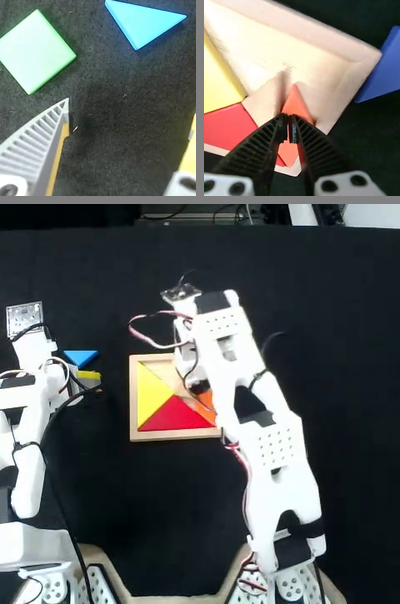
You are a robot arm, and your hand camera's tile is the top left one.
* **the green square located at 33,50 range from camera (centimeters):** 13.1
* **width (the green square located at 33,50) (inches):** 1.4
